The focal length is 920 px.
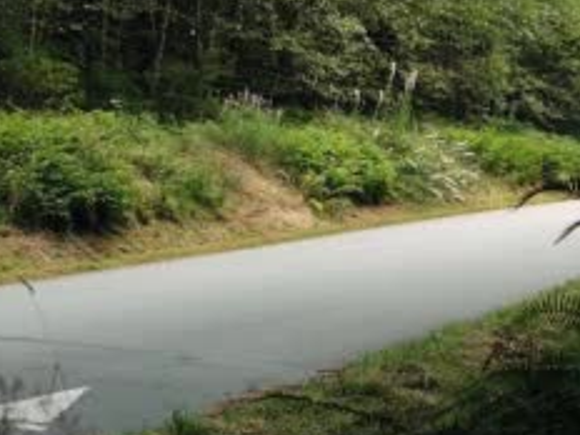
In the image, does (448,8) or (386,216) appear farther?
(448,8)

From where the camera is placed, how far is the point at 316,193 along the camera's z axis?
657 inches

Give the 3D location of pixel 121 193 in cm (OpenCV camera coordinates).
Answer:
(-220, -33, 1223)

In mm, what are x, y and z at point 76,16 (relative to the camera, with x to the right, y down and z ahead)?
(-5058, -4786, 21867)

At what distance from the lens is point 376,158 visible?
1858 cm

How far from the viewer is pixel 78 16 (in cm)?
2185

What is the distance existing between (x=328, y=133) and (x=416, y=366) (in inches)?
502

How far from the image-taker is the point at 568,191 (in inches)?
109

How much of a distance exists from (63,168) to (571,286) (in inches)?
252

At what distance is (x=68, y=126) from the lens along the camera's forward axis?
13444mm

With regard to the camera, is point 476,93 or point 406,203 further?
point 476,93

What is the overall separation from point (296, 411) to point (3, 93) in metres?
14.5

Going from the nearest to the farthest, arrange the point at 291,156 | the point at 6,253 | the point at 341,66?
the point at 6,253 → the point at 291,156 → the point at 341,66

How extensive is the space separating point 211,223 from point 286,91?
1101cm

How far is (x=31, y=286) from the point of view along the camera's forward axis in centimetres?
934

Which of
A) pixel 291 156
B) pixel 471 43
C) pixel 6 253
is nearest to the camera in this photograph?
pixel 6 253

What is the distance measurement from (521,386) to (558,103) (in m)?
36.8

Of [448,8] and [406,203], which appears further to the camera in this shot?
[448,8]

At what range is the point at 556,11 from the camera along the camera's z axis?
31.2 m

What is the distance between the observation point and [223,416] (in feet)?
16.5

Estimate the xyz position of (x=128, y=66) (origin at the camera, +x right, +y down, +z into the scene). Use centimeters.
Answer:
(-381, -360, 2191)

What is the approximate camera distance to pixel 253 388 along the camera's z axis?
5.74 metres

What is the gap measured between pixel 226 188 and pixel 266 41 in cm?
930
